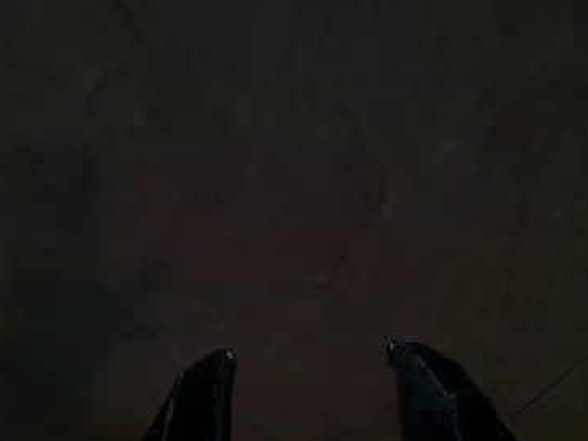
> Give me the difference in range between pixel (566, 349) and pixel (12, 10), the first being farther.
12.0 cm more distance.
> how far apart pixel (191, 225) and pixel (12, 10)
Roughly 13.2 cm in a straight line.
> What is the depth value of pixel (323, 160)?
Maybe 30.2 cm.
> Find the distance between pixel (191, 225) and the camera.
Maybe 34.6 cm.
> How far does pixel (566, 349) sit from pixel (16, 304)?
I get 35.6 cm.
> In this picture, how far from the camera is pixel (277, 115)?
Around 28.8 cm.
